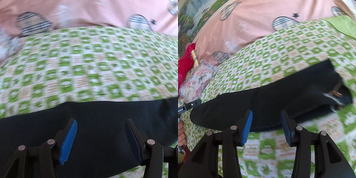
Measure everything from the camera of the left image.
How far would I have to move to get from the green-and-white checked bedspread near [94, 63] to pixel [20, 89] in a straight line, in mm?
roughly 239 mm
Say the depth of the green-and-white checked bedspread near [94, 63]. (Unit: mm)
roughly 328 mm
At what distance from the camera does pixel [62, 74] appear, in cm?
roughly 29.7 cm
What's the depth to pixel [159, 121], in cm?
roughly 20.7 cm
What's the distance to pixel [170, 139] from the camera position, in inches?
roughly 6.9 in
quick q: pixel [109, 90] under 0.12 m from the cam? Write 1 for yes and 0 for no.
0
